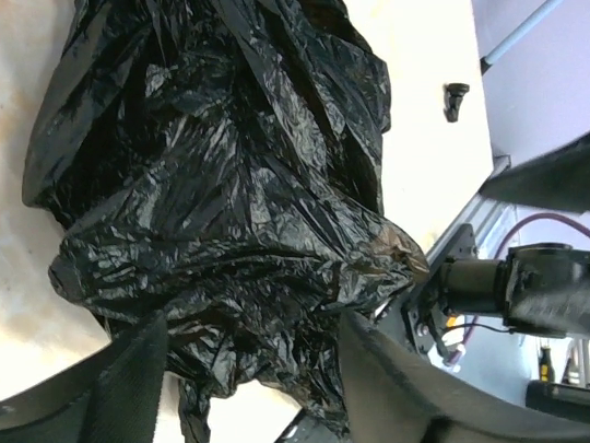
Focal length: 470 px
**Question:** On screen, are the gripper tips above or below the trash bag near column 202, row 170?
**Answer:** below

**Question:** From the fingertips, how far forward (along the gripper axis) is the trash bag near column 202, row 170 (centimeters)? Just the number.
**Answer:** 4.7

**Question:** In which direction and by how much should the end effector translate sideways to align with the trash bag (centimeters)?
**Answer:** 1.8 left

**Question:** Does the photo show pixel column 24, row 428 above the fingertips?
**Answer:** no

